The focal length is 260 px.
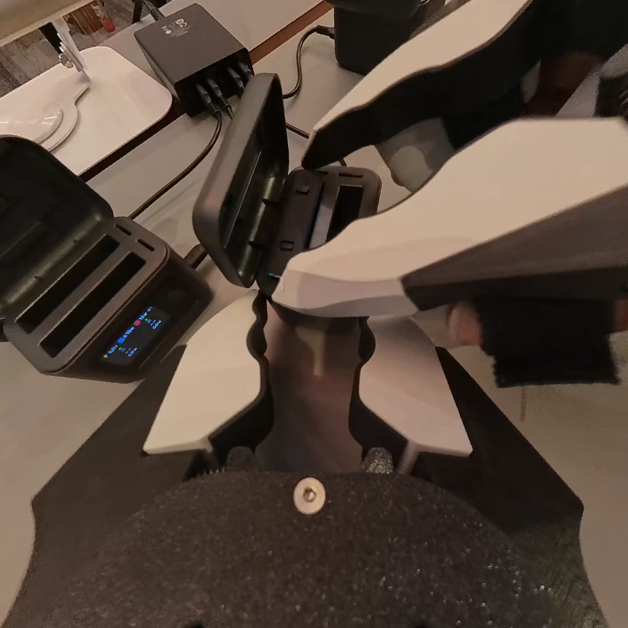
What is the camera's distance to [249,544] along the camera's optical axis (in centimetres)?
4.3

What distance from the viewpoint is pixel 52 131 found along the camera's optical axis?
0.757 ft

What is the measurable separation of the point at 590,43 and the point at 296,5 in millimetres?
350

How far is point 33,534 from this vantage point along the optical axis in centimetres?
13.4

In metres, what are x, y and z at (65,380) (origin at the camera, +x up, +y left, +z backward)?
(-0.041, 0.152, -0.161)

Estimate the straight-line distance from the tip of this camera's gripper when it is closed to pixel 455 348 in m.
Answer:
0.084

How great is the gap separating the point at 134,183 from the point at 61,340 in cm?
15.1

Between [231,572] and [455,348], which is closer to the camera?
[231,572]

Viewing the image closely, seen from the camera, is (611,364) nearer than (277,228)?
Yes

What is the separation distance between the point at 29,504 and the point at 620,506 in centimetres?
28.5

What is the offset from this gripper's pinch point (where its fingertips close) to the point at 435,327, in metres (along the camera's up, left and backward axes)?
(-0.017, -0.070, -0.005)

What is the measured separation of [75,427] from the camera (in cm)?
15.1

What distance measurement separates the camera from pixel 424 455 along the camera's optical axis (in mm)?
61

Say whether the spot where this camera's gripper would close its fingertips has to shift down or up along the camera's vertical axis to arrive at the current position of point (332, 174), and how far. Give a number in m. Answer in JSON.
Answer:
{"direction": "up", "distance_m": 0.059}

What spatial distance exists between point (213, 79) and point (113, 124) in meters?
0.099

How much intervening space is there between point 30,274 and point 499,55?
20.7cm

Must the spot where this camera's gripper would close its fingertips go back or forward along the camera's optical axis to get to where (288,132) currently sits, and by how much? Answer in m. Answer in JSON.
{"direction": "forward", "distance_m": 0.072}

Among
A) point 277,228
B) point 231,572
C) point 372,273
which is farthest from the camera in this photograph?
point 277,228

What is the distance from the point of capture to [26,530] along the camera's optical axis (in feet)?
0.443

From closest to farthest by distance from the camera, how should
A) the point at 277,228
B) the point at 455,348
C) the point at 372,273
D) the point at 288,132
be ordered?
the point at 372,273 → the point at 277,228 → the point at 455,348 → the point at 288,132

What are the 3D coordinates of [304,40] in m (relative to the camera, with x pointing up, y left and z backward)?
(0.254, 0.009, -0.244)

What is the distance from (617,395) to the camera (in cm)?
13.0

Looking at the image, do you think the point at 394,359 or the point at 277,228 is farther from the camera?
the point at 277,228

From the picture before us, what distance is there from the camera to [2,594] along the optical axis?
0.126 meters

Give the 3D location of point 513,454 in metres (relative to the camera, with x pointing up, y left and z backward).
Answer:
(-0.032, -0.046, -0.060)

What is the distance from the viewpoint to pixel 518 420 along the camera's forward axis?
0.131 metres

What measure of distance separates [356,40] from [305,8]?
12.9 cm
